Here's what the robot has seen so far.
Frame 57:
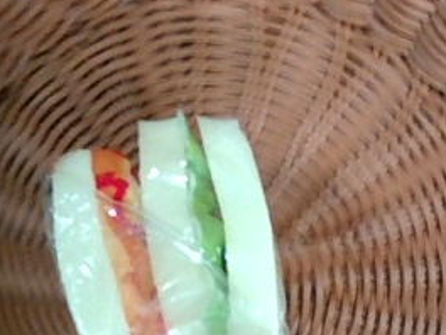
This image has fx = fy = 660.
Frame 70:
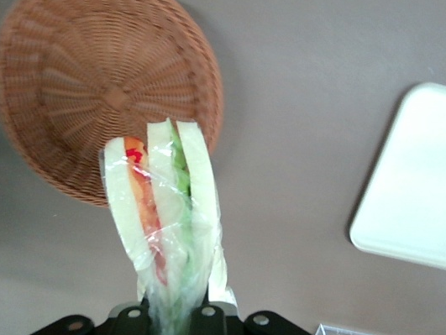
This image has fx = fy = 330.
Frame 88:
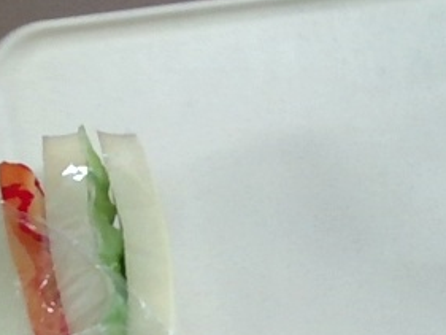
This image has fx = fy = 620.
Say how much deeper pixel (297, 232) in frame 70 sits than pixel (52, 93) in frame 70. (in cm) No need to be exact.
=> ~7 centimeters
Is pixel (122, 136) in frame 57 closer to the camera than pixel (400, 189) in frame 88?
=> yes
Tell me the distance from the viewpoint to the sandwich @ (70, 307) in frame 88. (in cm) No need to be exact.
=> ~13 centimeters
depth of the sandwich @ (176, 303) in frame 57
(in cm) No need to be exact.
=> ~14 centimeters
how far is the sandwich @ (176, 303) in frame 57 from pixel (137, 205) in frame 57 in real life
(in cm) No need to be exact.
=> ~3 centimeters
